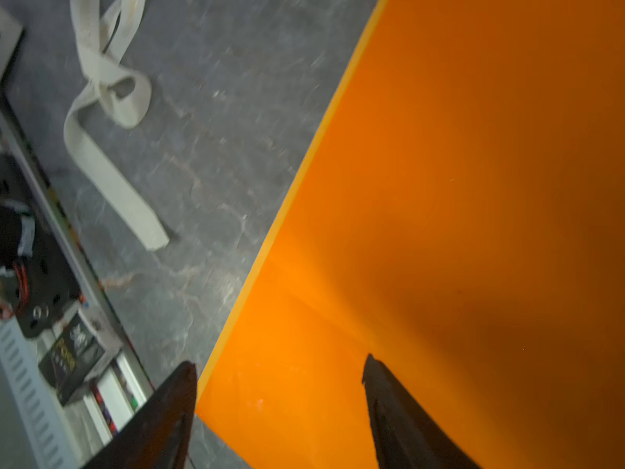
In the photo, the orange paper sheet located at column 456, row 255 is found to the right of the gripper.
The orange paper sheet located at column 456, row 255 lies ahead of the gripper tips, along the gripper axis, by 3.3 inches.
